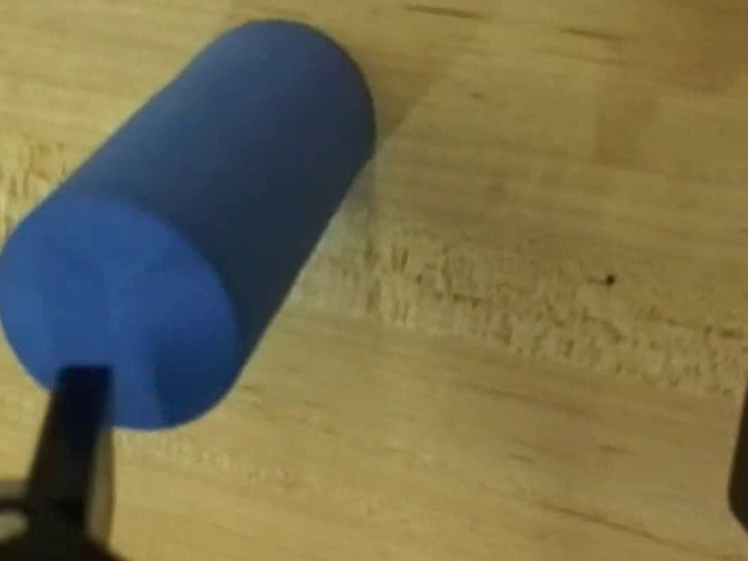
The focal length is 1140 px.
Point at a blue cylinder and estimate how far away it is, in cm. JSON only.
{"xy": [158, 251], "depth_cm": 14.6}
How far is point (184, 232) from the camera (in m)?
0.145
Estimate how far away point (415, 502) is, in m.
0.246
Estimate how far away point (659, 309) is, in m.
0.206
